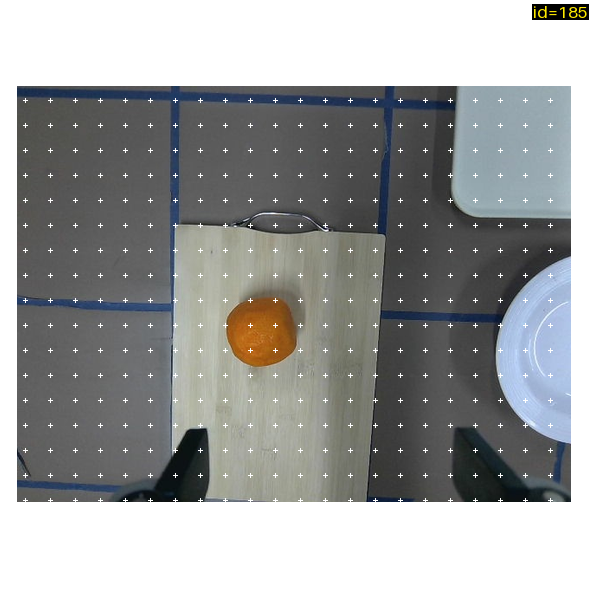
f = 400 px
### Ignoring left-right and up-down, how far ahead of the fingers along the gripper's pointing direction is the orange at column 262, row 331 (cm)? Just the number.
25.2

